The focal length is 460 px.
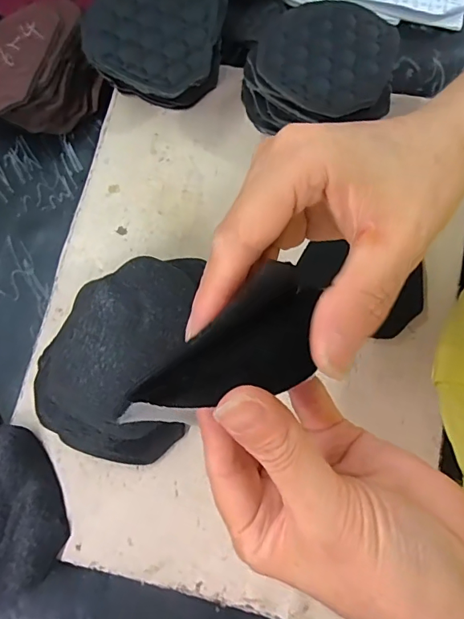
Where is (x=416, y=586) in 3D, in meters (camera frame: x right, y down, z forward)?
(0.057, 0.086, 0.145)

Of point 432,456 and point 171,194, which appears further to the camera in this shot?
point 171,194

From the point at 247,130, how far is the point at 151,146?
7.9 cm

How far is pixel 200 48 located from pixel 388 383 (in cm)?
27.4

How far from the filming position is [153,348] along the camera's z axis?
0.972 feet

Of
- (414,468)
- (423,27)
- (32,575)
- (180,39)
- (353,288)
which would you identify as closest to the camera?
(353,288)

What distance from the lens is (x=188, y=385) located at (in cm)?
15.2

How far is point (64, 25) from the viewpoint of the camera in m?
0.352

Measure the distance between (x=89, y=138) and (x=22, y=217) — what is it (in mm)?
92

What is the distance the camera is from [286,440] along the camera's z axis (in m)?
0.150

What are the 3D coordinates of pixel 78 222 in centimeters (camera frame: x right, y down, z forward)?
(-12.2, -6.9, 35.7)

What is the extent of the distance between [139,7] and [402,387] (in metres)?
0.332

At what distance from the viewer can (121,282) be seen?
30.3cm

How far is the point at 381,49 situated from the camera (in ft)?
1.025

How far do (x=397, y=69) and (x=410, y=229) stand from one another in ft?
1.041

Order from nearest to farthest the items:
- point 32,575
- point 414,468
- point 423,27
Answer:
point 414,468 → point 32,575 → point 423,27

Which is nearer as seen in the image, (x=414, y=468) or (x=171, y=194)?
(x=414, y=468)

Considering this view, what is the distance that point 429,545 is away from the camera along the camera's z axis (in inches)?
5.97

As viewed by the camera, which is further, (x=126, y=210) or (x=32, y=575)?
(x=126, y=210)

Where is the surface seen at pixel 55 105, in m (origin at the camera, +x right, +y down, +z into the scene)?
(-0.145, -0.168, 0.366)

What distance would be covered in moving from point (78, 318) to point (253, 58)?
0.216 meters

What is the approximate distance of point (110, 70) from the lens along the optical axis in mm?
320

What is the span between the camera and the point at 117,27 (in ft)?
1.048
